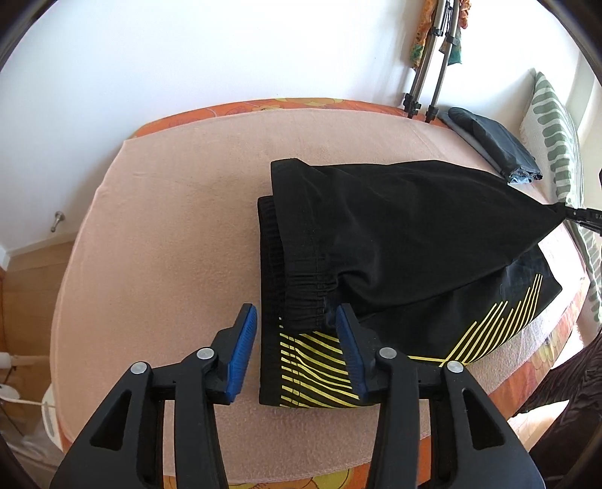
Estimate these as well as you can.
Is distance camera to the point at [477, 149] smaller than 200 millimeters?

no

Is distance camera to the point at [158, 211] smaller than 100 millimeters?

no

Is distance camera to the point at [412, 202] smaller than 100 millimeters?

no

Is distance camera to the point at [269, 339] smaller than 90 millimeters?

no

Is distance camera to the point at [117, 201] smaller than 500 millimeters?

yes

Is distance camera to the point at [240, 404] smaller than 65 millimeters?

no

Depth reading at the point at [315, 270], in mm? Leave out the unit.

158

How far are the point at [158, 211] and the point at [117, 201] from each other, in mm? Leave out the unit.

89

